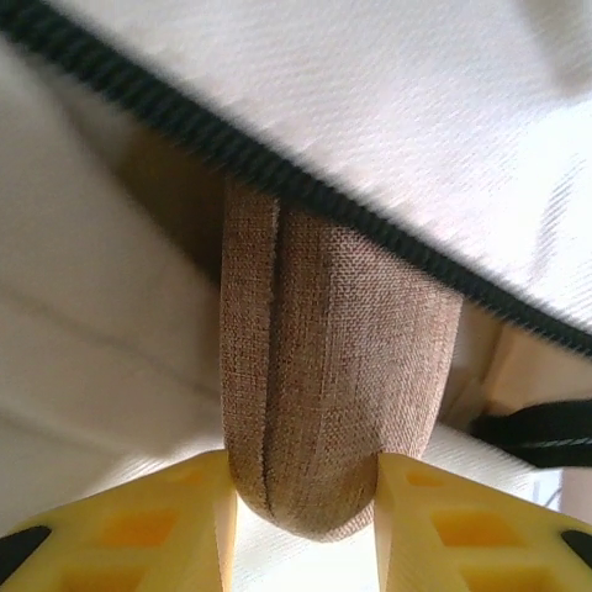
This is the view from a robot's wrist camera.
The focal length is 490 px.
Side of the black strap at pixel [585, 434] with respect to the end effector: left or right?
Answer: Right
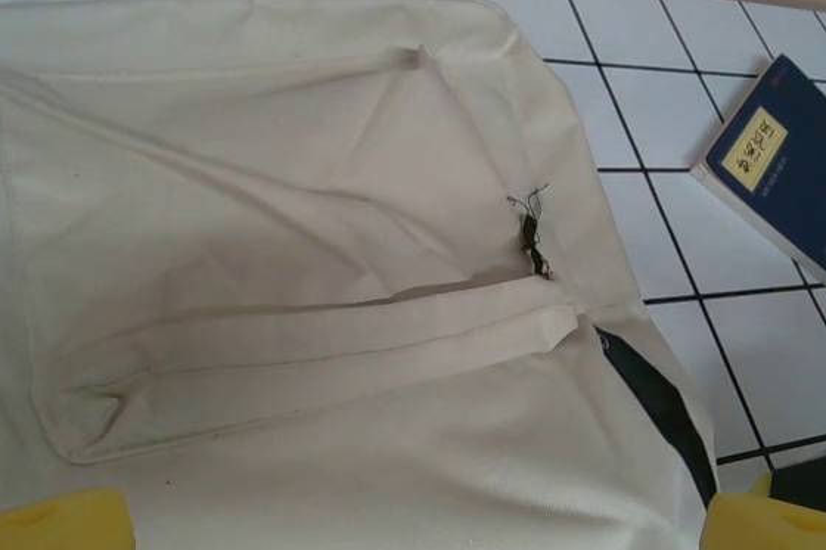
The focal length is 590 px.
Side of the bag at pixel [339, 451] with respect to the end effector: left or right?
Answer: Left
